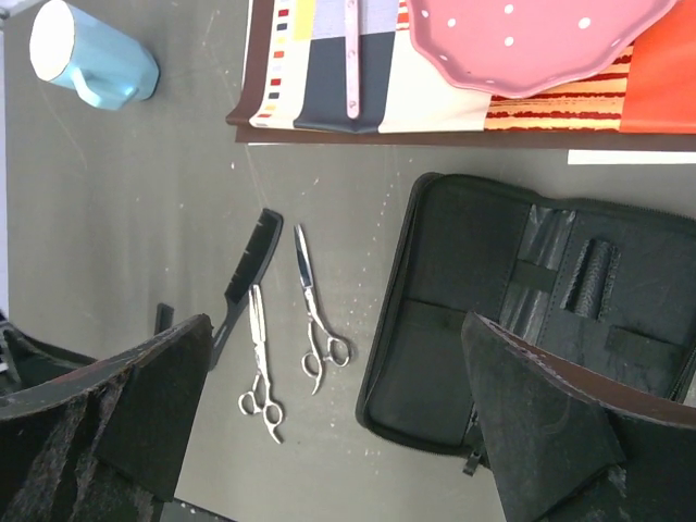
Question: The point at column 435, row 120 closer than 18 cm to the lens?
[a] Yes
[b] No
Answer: b

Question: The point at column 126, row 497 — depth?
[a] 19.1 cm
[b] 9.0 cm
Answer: b

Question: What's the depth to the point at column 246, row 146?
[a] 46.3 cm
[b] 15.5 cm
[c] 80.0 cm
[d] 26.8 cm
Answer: a

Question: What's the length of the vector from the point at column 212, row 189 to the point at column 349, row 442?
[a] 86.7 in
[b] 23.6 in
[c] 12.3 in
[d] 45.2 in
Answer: c

